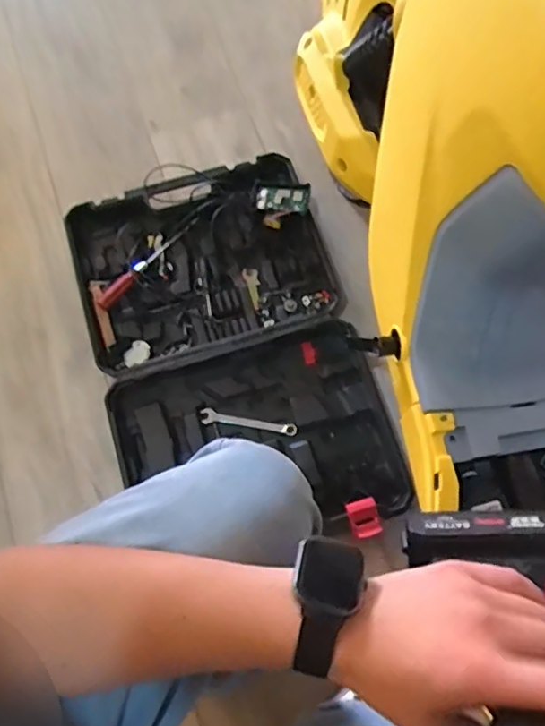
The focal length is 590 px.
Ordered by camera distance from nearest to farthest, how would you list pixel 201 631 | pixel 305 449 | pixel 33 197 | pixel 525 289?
pixel 201 631, pixel 525 289, pixel 305 449, pixel 33 197

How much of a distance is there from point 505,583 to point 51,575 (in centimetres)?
26.8

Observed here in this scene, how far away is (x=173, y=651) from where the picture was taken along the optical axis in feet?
1.12

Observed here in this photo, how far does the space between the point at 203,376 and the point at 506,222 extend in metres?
0.52

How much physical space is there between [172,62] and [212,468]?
3.013 feet

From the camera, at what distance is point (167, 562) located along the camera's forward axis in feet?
1.20

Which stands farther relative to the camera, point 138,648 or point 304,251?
point 304,251

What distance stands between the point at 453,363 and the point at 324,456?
1.037ft

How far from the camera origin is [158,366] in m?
0.92

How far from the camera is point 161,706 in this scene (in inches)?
15.80

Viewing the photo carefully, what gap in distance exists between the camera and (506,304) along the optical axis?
0.62 m

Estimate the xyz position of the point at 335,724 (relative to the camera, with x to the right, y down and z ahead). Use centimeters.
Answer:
(7.5, 42.7, 69.4)

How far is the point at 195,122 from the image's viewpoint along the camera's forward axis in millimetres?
1102

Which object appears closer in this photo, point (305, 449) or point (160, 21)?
point (305, 449)

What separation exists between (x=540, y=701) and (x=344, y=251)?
2.701 ft

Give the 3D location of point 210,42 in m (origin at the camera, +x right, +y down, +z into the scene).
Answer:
(-0.112, -0.579, 1.073)

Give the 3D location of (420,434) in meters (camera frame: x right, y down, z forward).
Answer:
(0.167, 0.081, 0.668)

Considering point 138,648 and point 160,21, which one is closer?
point 138,648

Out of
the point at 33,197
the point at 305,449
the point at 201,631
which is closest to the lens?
the point at 201,631

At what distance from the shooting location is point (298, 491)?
1.435ft

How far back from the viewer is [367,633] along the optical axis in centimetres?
32.3

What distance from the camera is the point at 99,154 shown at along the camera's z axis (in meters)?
1.15

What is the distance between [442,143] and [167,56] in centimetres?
71.7
